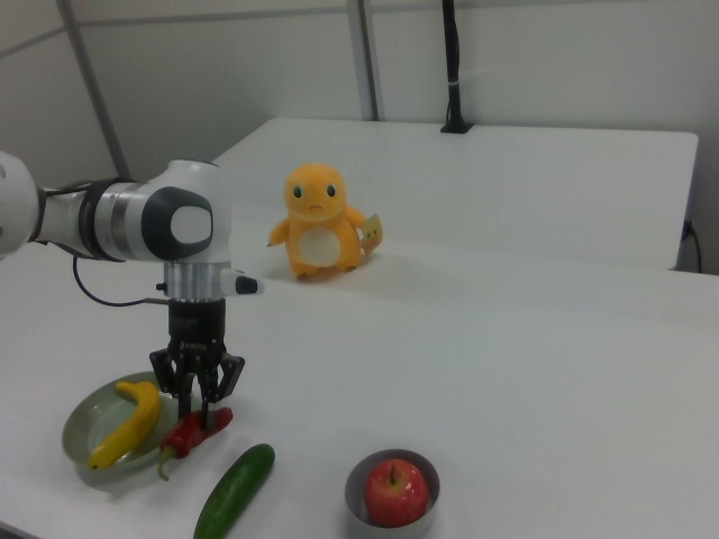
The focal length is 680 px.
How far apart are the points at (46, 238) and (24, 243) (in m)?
0.164
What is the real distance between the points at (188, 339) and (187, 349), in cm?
3.6
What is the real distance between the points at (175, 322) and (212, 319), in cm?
4.8
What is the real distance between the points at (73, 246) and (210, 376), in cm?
25.2
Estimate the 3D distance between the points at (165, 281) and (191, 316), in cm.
5.8
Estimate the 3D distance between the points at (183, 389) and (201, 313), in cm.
11.9
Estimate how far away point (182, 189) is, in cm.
84.1
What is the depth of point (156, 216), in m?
0.792
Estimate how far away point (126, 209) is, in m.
0.796
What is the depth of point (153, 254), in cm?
80.5
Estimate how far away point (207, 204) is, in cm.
87.6
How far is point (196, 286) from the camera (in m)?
0.886
